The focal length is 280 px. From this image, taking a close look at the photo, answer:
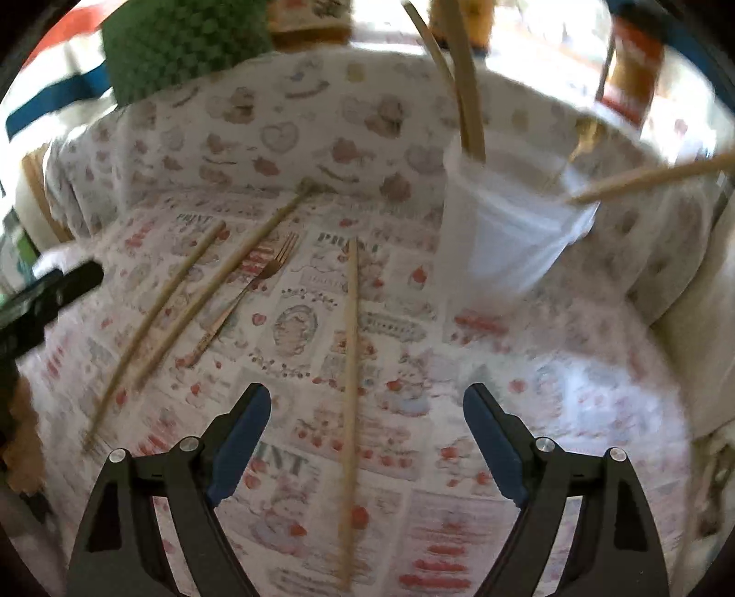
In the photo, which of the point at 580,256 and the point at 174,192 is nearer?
the point at 580,256

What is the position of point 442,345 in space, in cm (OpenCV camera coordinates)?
(4.7, 2.2, 17.3)

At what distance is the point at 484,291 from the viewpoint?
0.554 ft

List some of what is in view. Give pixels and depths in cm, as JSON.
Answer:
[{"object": "translucent white cup", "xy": [506, 230], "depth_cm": 12.4}, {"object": "long chopstick", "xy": [352, 368], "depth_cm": 16.3}, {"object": "metal fork", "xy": [269, 268], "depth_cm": 20.5}, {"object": "worktop", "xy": [574, 413], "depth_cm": 14.4}]

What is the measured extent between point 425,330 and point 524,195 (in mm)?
104

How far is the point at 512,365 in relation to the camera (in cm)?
16.6

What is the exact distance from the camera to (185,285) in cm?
19.3

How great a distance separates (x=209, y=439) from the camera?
7.0cm

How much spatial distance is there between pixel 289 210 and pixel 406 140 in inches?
4.88

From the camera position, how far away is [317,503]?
117mm

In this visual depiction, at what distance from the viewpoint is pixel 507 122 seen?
165 millimetres

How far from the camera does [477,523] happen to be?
0.110m

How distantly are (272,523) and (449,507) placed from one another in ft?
0.302

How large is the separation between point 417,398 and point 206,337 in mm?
141

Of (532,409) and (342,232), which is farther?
(342,232)

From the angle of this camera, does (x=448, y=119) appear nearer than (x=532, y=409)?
No

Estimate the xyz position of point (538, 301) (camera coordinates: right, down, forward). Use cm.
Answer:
(13.8, -0.7, 19.8)

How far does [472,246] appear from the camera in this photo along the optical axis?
5.85 inches
